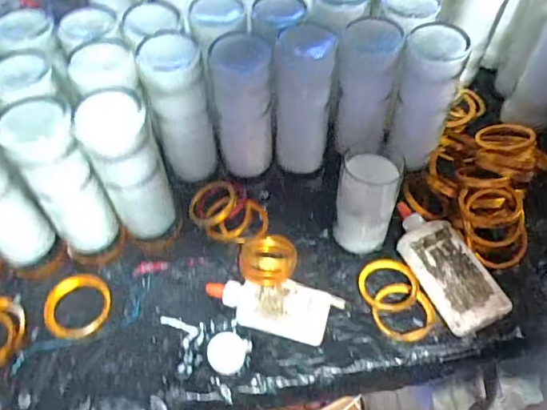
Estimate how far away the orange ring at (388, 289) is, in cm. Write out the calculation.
Endpoints: (357, 285), (418, 285)
Physical size: about 7.2 cm
Apparent size = 418 - 357 = 61 px
Focal length: about 470 px
Distance = focal length * physical size / apparent size = 470 * 7.2 / 61 = 55.5 cm
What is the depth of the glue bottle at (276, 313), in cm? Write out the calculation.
Endpoints: (206, 287), (327, 322)
Physical size: about 14.4 cm
Apparent size = sqrt((327 - 206)^2 + (322 - 287)^2) = 126 px
Distance = focal length * physical size / apparent size = 470 * 14.4 / 126 = 53.7 cm
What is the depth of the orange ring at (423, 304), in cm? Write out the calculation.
Endpoints: (379, 329), (434, 308)
Physical size: about 6.7 cm
Apparent size = sqrt((434 - 379)^2 + (329 - 308)^2) = 59 px
Distance = focal length * physical size / apparent size = 470 * 6.7 / 59 = 53.4 cm
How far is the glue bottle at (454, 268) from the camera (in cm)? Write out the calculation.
Endpoints: (411, 215), (487, 326)
Physical size: about 16.1 cm
Apparent size = sqrt((487 - 411)^2 + (326 - 215)^2) = 135 px
Distance = focal length * physical size / apparent size = 470 * 16.1 / 135 = 56.1 cm
